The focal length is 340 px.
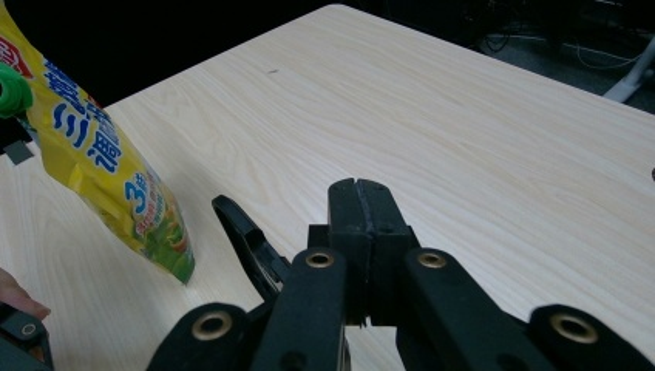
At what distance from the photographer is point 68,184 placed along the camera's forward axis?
17.6 centimetres

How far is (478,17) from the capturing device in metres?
1.494

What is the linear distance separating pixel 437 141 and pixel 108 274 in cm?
33.5

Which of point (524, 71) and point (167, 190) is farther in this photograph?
point (524, 71)

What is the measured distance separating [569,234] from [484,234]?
0.067 metres

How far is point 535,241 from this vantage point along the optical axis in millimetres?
271

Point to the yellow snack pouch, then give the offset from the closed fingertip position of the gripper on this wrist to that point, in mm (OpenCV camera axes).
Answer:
(99,164), offset (-142, -19, 82)

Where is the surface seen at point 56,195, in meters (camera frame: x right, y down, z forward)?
(-0.286, 0.011, 0.352)

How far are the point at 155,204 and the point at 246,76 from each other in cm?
28.7

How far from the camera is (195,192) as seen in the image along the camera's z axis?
33.7 centimetres

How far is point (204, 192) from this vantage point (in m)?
0.336

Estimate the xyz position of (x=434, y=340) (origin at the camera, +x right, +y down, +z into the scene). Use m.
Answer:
(0.018, 0.027, 0.057)

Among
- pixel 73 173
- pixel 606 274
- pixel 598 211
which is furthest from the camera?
pixel 598 211

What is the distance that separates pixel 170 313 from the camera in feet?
0.846

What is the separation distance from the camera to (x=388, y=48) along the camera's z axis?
487 millimetres

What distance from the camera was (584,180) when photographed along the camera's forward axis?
30.6 cm

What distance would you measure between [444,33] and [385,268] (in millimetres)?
1623

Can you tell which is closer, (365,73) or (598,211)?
(598,211)
